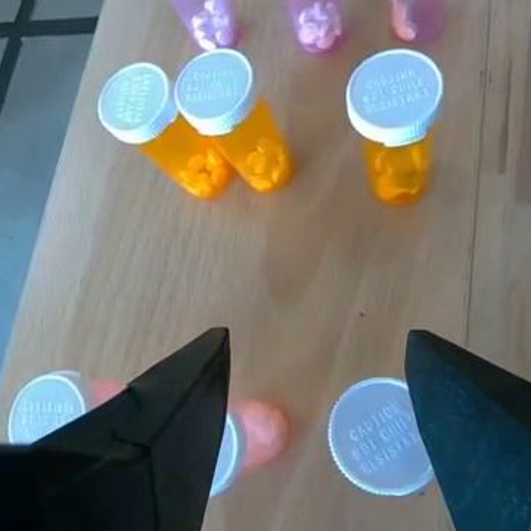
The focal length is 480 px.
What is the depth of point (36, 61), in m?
1.64
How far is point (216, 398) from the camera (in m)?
0.09
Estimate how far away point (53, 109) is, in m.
1.56
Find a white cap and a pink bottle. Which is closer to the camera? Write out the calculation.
White cap: pixel (396, 81), depth: about 13.0 cm
Pink bottle: pixel (213, 27), depth: about 21.4 cm
Compare the depths: 13.0 < 21.4
Answer: white cap
